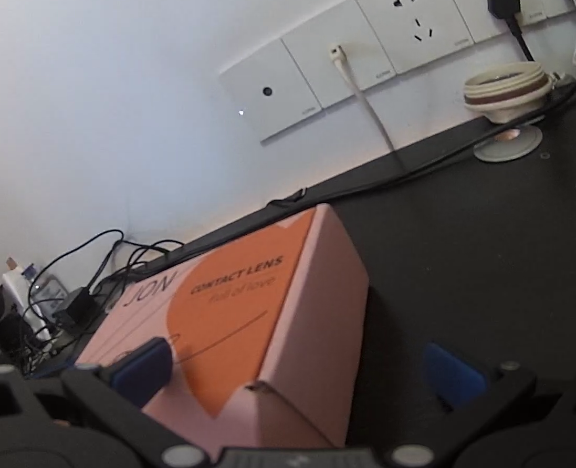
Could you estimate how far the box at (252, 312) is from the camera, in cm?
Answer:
14.7 cm
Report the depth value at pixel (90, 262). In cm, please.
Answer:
63.2 cm
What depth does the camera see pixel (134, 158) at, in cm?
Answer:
49.1 cm
